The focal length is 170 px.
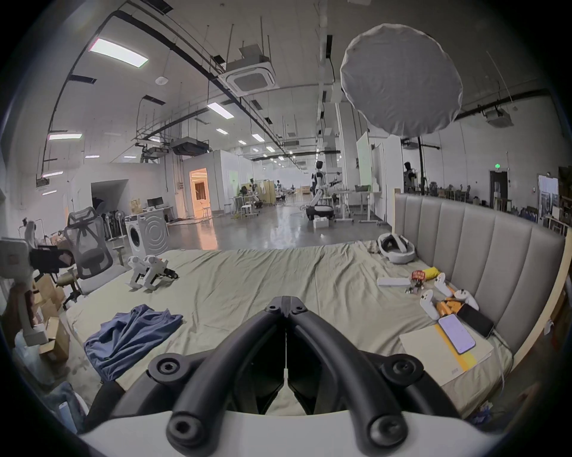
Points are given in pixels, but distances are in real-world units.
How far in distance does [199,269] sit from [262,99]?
778.7cm

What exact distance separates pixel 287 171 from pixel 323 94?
375.4 centimetres

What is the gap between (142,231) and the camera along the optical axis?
2.061m

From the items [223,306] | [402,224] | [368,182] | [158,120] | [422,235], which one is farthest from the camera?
[158,120]

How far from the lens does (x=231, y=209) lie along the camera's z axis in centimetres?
739.0

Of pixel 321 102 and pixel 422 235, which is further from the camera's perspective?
pixel 321 102

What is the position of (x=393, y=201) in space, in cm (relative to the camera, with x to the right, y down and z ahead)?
(76.3, -19.7, 103.6)

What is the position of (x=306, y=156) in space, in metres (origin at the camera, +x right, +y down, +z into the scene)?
(0.922, -3.239, 7.041)

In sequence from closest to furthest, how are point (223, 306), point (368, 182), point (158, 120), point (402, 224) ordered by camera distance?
point (223, 306) → point (402, 224) → point (368, 182) → point (158, 120)

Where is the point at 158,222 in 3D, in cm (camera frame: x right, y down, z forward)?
(-219.9, -11.6, 239.4)

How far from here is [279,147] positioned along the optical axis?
720.4 centimetres

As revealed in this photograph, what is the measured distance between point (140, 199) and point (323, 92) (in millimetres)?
8710

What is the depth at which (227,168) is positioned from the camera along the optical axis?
7.227 metres

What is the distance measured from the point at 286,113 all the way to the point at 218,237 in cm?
679.8

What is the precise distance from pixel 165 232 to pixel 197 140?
5.518 metres

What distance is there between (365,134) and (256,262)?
4.002 meters

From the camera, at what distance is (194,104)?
488.0 cm

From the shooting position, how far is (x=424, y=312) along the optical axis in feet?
1.335

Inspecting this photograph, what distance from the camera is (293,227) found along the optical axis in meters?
3.971

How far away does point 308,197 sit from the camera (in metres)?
7.063

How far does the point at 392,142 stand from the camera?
235.7 centimetres

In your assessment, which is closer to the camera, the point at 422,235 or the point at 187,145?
the point at 422,235
